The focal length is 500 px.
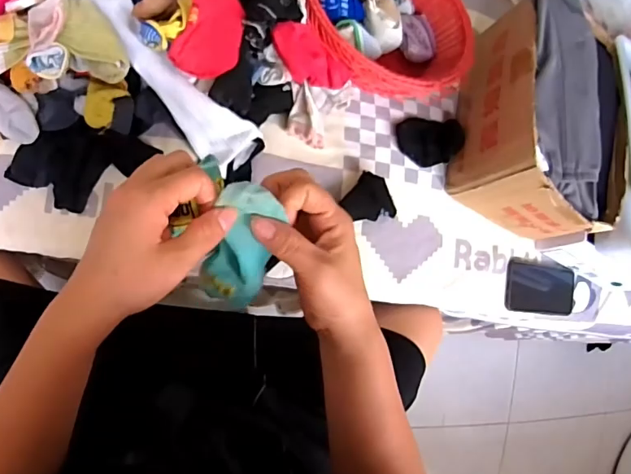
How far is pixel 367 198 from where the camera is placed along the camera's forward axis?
67.2 cm

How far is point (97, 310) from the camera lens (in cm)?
29.5

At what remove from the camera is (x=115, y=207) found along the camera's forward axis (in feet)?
1.00

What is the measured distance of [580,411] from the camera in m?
1.39

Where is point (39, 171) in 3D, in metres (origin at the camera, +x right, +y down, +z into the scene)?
(-0.324, -0.083, 0.529)

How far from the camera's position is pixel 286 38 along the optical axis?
55.6 centimetres

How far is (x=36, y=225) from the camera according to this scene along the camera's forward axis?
1.826ft

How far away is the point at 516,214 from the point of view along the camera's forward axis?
2.259 ft

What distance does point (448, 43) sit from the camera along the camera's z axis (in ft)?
2.43

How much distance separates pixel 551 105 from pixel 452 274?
28.7cm

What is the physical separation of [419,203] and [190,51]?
38.6 centimetres

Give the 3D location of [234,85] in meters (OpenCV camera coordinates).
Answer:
(-0.091, -0.182, 0.581)

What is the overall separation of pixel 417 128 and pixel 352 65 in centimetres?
15.9

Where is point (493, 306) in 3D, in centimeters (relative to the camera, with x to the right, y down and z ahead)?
(28.9, 10.4, 76.4)

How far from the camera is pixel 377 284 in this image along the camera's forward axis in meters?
0.69
